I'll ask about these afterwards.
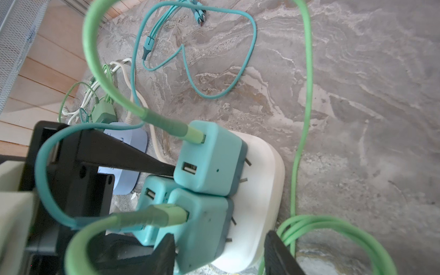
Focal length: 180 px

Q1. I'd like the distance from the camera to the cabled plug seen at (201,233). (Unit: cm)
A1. 10.1

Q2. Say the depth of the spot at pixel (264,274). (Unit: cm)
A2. 12.9

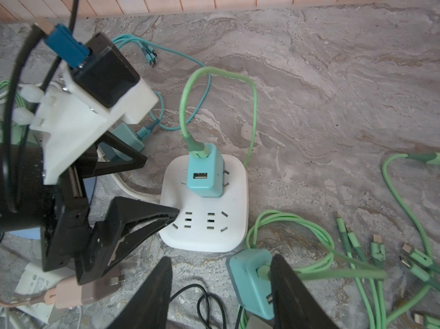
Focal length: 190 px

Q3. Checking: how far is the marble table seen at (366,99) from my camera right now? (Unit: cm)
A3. 23.5

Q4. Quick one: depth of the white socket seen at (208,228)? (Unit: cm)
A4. 19.1

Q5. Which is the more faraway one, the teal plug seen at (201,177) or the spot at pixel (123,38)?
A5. spot at pixel (123,38)

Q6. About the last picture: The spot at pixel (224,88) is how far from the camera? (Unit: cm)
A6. 27.4

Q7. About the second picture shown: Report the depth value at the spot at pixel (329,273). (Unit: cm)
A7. 17.9

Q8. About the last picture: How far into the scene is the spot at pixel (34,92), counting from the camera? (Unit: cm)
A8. 9.9

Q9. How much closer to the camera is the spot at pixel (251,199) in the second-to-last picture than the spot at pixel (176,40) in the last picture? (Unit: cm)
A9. 19.3

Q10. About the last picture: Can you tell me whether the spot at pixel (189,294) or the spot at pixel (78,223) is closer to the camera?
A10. spot at pixel (78,223)

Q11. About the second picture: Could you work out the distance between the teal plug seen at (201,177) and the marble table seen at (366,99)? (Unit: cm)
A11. 23.1

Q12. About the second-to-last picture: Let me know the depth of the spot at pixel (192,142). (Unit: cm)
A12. 10.4

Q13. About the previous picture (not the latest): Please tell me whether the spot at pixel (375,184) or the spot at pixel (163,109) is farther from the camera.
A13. spot at pixel (163,109)

